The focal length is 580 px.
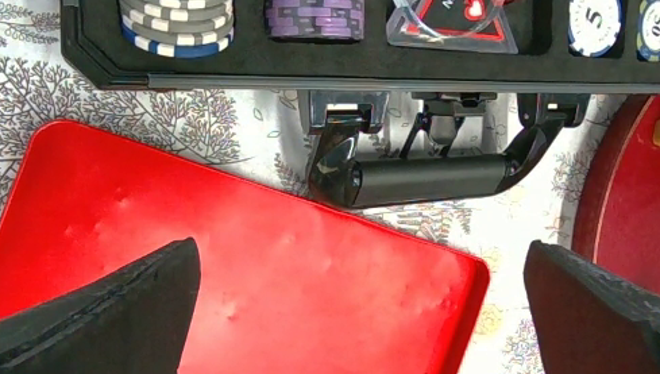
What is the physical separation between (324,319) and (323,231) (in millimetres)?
48

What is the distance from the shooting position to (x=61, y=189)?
24.9 centimetres

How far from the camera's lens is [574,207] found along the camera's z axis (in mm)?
372

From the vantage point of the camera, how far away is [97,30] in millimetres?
202

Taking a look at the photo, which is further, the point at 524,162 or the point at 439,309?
the point at 439,309

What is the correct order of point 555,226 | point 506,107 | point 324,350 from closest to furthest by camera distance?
point 324,350, point 506,107, point 555,226

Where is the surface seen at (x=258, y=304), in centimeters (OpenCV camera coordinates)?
(-3.5, 5.9, 29.4)

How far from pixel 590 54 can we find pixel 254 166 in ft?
0.601

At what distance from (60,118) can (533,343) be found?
0.307 m

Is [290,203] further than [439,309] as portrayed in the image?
No

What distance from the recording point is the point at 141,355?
115 millimetres

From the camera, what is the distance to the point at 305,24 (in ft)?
0.701

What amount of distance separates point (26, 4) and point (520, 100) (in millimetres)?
227

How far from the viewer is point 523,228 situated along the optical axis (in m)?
0.357

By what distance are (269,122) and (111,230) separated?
86 mm

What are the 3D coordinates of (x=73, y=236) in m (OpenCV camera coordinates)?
(-0.108, 0.021, 0.254)

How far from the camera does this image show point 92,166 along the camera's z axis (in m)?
0.252

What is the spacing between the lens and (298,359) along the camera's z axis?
12.11 inches

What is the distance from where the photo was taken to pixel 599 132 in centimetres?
37.1

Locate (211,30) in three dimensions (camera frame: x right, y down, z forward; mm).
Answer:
(-41, -55, 207)

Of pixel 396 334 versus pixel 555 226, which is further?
pixel 555 226

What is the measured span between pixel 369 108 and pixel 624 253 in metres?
0.249

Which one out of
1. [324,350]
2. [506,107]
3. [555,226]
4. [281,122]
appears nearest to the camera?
[281,122]
